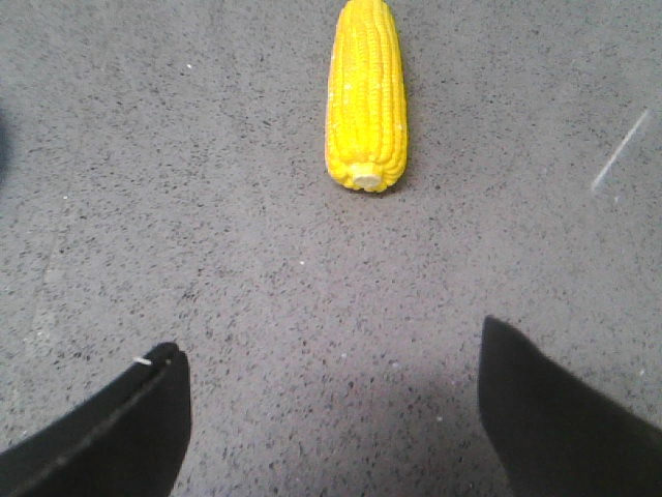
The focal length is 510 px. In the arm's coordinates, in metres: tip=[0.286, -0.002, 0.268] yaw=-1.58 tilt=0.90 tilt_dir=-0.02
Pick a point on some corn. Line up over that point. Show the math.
Corn: at (366, 104)
Spot straight below the gripper: (340, 466)
Offset right in the picture ~ 0.022 m
Offset up in the picture ~ 0.193 m
Picture right, in the arm's axes = (cos(yaw), sin(yaw)) = (cos(-1.58), sin(-1.58)) = (-0.009, -1.000)
Picture up, in the arm's axes = (-sin(yaw), cos(yaw)) = (1.000, -0.009)
Move = offset right * picture right + offset up * picture up = 0.022 * (-0.009, -1.000) + 0.193 * (1.000, -0.009) = (0.193, -0.024) m
Target = tip + move = (0.286, -0.002) + (0.193, -0.024) = (0.479, -0.026) m
Length of the move = sqrt(0.193**2 + (-0.024)**2) = 0.194 m
Lined up before the move (within 0.02 m)? 0.194 >= 0.02, so no
